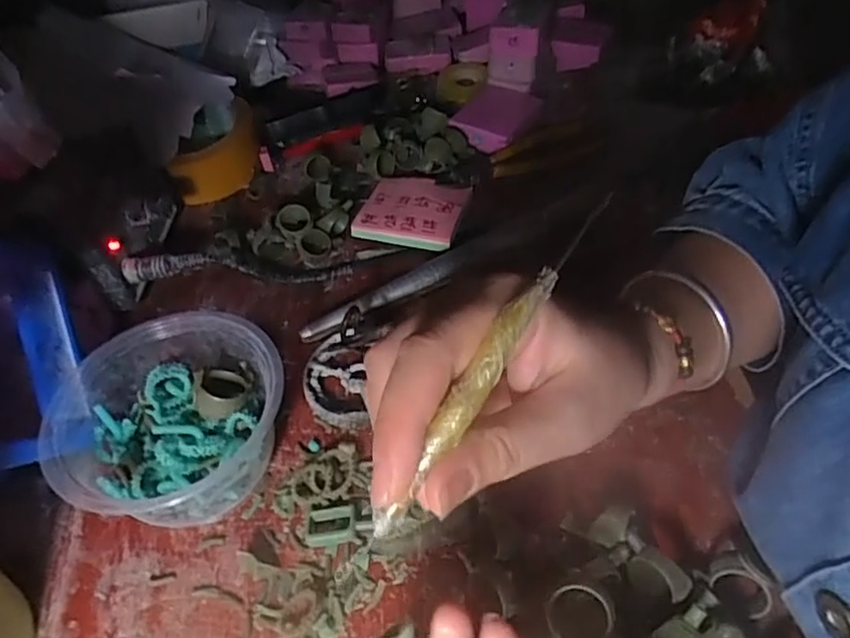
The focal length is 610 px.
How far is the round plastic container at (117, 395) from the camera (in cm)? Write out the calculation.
Edge pixels: (42, 416), (277, 415)
Actual span ≈ 12.1 cm
Span in pixels = √((277 − 42)² + (416 − 415)²) = 235 px
Depth = focal length × actual span / span in pixels = 610 × 12.1 / 235 = 31.4 cm
